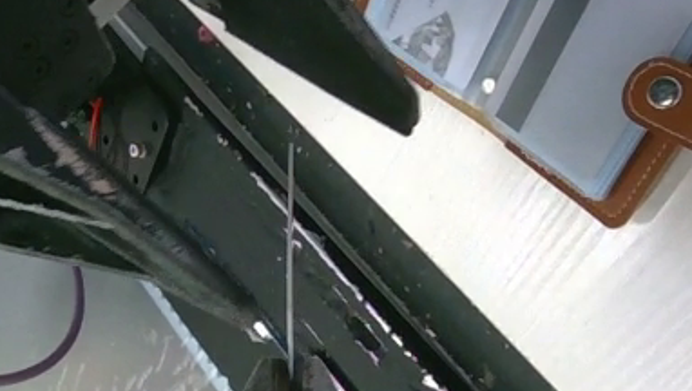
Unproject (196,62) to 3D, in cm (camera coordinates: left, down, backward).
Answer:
(8.5, -7.5, -45.1)

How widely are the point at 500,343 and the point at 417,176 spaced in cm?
8.1

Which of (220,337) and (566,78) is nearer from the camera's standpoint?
(566,78)

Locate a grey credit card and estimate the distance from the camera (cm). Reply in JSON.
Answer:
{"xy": [288, 261], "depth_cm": 39.7}

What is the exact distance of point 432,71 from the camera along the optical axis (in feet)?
1.077

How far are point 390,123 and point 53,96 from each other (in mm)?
81

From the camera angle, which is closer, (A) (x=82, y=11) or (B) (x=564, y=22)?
(A) (x=82, y=11)

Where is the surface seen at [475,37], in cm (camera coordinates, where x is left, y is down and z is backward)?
(-4.9, -6.0, -31.3)

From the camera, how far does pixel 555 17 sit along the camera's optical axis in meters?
0.288

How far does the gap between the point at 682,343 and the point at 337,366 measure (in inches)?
6.68

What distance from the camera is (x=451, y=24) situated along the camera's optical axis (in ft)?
1.049

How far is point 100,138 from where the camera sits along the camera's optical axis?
50.4 centimetres

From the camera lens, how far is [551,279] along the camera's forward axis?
30.9 centimetres

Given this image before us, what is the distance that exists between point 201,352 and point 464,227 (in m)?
0.205

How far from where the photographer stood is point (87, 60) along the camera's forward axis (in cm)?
19.3

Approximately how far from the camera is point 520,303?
1.044 feet

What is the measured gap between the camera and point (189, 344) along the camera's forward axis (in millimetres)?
473

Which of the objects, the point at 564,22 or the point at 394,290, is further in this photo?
the point at 394,290
